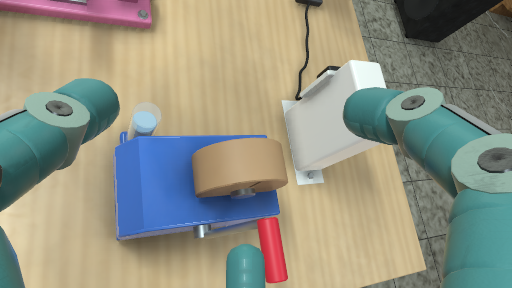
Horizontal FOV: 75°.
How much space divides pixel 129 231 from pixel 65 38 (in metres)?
0.33

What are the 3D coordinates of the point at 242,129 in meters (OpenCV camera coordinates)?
(-0.024, -0.026, 0.607)

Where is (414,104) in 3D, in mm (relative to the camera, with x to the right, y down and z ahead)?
(46, -11, 97)

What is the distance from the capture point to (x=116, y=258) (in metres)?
0.46

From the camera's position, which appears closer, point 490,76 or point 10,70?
point 10,70

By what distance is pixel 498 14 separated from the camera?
319.5 centimetres

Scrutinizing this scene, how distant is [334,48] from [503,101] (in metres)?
2.68

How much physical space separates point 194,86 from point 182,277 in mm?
313

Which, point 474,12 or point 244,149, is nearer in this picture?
point 244,149

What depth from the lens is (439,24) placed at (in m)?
2.29

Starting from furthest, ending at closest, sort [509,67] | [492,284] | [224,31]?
[509,67]
[224,31]
[492,284]

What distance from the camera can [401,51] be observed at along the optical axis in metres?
2.37

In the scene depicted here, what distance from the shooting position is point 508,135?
72mm

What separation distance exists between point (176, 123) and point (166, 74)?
91 mm

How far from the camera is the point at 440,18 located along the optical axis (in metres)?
2.22

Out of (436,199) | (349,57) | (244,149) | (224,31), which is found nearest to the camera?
(244,149)

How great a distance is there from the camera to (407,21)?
239.7cm

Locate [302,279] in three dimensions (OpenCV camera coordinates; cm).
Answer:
(7.8, 22.7, 56.4)

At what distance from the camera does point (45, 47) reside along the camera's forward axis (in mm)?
508

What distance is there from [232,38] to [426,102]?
0.61m

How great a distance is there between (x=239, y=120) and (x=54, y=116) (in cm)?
52.2

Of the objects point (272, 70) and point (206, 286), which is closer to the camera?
point (206, 286)

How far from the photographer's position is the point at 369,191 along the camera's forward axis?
0.69 meters
